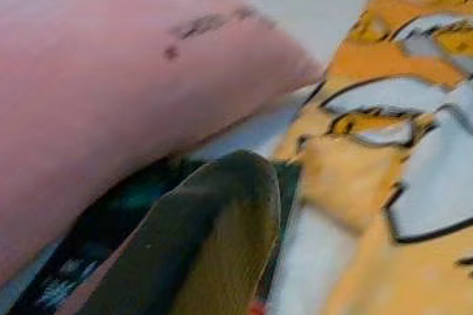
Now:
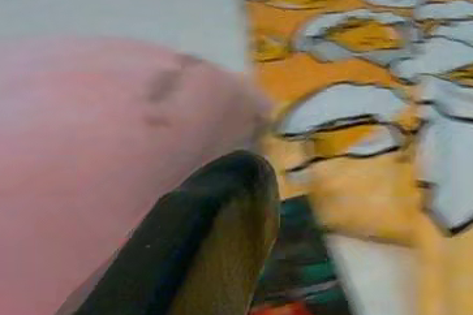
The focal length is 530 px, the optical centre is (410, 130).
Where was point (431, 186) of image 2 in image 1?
[403, 189]
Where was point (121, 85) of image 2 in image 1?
[169, 17]
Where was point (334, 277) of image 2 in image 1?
[276, 243]
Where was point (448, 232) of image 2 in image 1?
[396, 239]
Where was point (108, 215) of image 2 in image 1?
[74, 111]
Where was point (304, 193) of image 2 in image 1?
[298, 160]
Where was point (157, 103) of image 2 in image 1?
[183, 39]
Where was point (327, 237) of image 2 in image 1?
[298, 206]
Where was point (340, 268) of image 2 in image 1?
[287, 236]
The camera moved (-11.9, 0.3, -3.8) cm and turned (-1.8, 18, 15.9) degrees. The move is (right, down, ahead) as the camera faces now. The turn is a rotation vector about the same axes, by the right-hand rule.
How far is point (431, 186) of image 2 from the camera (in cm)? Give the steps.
Same point in image 1: (403, 189)
Lens distortion: small
Corrected for the turn = (403, 189) rotated by (1.8, -18, -15.9) degrees = (248, 198)
Disparity in x = 248 − 431 = -183 px
Pixels from centre = 248 − 410 = -162 px
Depth = (focal length × move right − pixels from centre × move ahead) / disparity = (530 × (-11.9) − (-162) × (-3.8)) / (-183) = (-6307 − 615.6) / (-183) = -6922.6 / (-183) = 37.8 cm
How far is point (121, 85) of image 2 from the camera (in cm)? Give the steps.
Same point in image 1: (169, 17)
Lens distortion: small
Corrected for the turn = (169, 17) rotated by (1.8, -18, -15.9) degrees = (-108, 85)
Disparity in x = -108 − 121 = -229 px
Pixels from centre = -108 − 410 = -518 px
Depth = (focal length × move right − pixels from centre × move ahead) / disparity = (530 × (-11.9) − (-518) × (-3.8)) / (-229) = (-6307 − 1968.4) / (-229) = -8275.4 / (-229) = 36.1 cm
